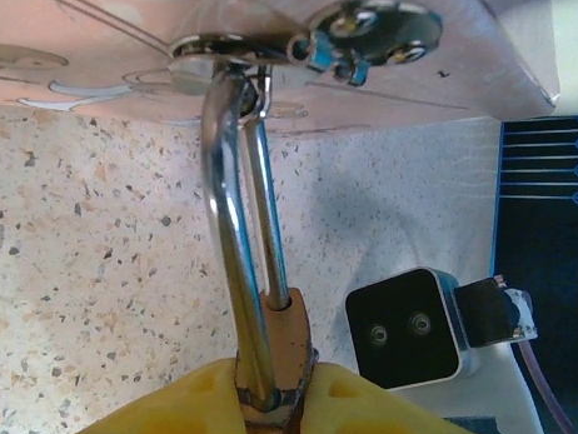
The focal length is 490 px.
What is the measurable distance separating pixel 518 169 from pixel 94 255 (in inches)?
26.49

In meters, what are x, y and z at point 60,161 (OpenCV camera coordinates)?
(-0.056, -0.013, 0.117)

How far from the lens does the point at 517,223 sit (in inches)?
26.43

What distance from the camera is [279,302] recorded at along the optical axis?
0.295ft

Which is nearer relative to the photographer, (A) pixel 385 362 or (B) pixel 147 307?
(B) pixel 147 307

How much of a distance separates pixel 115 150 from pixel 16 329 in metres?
0.05

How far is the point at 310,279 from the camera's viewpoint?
0.23 m

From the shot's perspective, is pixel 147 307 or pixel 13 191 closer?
pixel 13 191

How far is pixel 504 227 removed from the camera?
0.68 meters

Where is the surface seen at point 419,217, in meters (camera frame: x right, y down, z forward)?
(0.095, 0.000, 0.360)

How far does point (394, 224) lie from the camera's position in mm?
317

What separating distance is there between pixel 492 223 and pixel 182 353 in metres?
0.53

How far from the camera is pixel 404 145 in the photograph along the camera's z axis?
0.33 metres

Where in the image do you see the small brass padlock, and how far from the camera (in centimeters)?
(290,328), 8.7 centimeters

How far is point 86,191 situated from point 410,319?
12.7 centimetres

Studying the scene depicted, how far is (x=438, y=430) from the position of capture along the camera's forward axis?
6.8 centimetres

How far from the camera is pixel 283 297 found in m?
0.09
